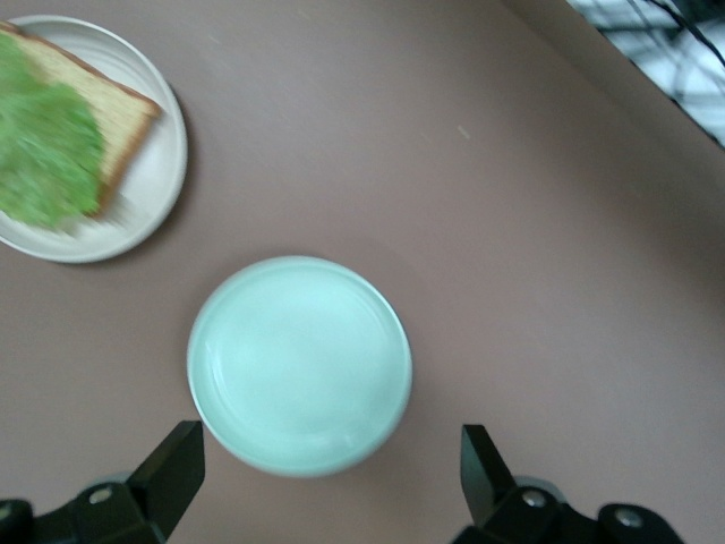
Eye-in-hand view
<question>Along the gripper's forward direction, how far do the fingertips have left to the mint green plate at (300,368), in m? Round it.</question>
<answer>0.25 m</answer>
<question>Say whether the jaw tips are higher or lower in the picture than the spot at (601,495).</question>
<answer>higher</answer>
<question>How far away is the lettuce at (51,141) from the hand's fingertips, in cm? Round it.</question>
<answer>34 cm</answer>
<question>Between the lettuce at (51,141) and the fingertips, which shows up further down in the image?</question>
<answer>the fingertips</answer>
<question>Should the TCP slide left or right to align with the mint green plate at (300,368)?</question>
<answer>left</answer>
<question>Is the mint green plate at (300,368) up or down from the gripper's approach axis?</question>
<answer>down</answer>
